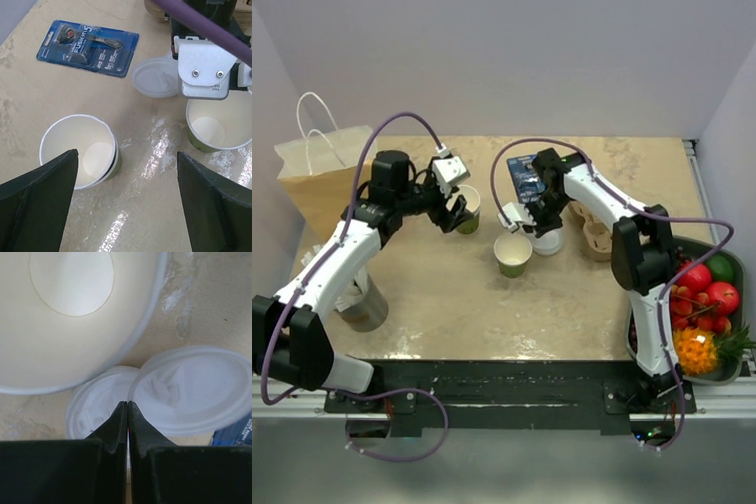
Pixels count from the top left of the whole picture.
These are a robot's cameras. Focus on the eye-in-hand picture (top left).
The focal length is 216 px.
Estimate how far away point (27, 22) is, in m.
0.477
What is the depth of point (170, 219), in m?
0.327
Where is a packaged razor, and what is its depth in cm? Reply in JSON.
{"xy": [88, 47], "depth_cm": 41.0}
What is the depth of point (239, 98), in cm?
28.0
